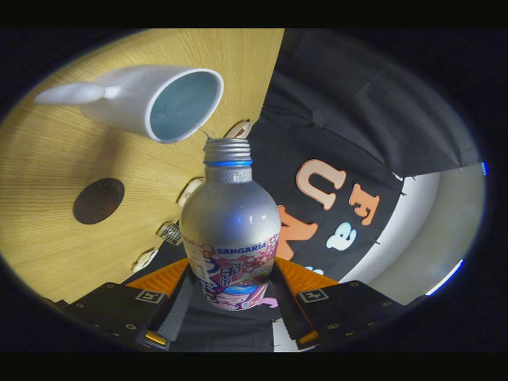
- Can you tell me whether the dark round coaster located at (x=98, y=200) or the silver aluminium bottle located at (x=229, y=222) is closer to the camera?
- the silver aluminium bottle
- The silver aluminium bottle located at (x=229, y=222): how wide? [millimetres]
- about 53 millimetres
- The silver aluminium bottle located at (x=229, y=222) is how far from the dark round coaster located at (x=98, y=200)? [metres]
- about 0.274 metres
